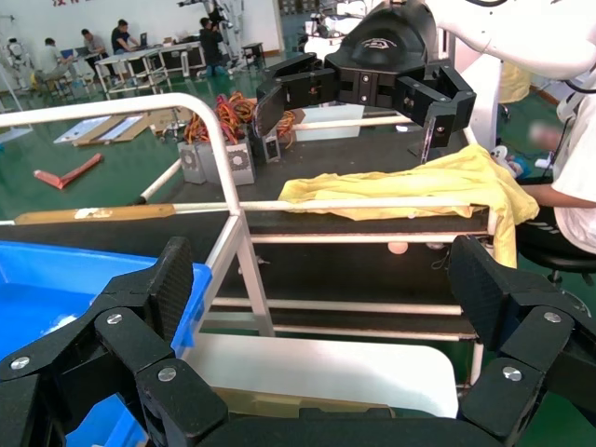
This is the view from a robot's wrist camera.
depth of the spot at <548, 295>
I need it in metres. Approximately 0.11 meters.
Estimate depth: the spot at <484, 188>. I need it in metres. Approximately 1.06 meters.
From this vantage point, how far off is the spot at <155, 167> (metres)? Approximately 4.26 meters.
Identify whichever of the spot at <360, 261> and the spot at <388, 378> lies farther from the camera. The spot at <360, 261>.
